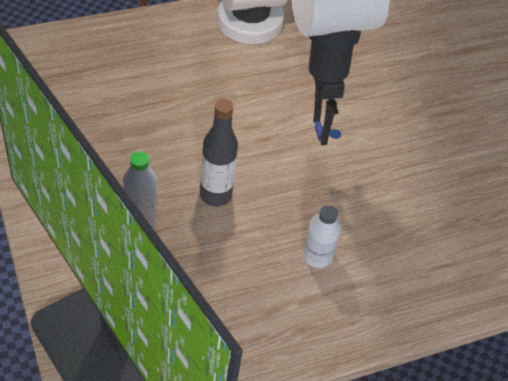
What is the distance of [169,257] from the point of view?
921mm

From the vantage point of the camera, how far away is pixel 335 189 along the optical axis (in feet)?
5.304

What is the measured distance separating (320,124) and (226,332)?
71.6cm

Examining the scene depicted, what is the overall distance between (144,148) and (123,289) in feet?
1.820

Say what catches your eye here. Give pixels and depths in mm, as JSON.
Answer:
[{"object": "bottle", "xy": [322, 237], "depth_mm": 1436}]

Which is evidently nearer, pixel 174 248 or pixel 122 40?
pixel 174 248

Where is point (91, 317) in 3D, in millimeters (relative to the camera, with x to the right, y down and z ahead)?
(-260, 203, 1393)

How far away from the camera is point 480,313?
1478mm

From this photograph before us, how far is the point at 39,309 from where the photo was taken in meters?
1.394

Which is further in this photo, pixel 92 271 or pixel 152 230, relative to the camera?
pixel 92 271

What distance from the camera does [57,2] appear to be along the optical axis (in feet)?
10.082

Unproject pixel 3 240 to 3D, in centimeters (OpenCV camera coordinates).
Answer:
(-70.2, 13.9, 243.7)

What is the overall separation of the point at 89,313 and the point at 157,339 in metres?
0.345

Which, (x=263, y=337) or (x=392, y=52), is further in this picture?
(x=392, y=52)

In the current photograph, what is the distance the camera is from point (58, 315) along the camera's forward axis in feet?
4.557

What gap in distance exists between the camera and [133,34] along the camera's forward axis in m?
1.827

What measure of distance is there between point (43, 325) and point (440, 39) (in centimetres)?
106.5

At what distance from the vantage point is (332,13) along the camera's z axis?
1265 millimetres
